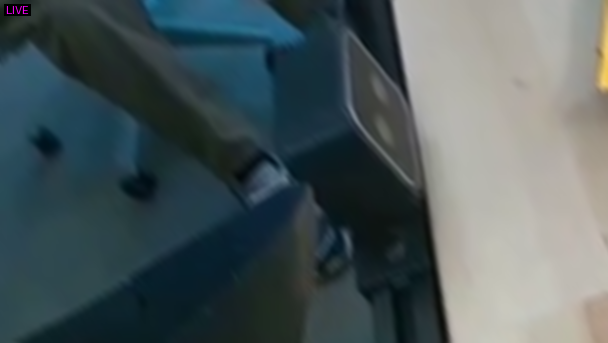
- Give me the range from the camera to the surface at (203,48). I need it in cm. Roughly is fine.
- approximately 179 cm
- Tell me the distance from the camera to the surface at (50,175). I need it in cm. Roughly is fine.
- approximately 189 cm
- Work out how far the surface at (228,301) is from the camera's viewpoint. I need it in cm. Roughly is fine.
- approximately 8 cm
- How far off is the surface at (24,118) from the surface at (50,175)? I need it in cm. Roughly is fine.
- approximately 29 cm
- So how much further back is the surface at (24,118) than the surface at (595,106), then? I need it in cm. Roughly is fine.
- approximately 187 cm
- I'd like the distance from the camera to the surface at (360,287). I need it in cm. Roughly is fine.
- approximately 24 cm
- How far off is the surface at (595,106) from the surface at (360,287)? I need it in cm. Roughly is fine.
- approximately 9 cm
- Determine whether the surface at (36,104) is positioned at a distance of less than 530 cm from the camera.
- yes
